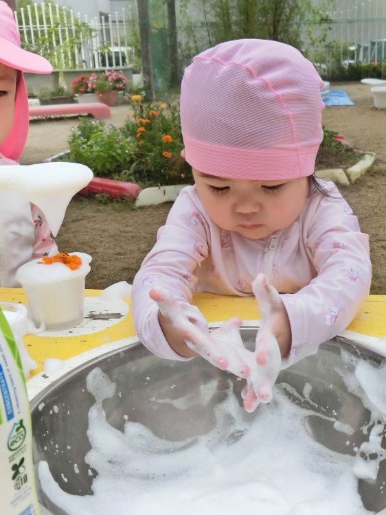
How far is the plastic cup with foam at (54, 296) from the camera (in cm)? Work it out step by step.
Opposite edges: (57, 253), (57, 330)
Real span ~ 16.2 cm
Apparent span = 330 - 253 = 77 px
Focal length ~ 630 px
Depth = focal length * real span / apparent span = 630 * 16.2 / 77 = 132.5 cm
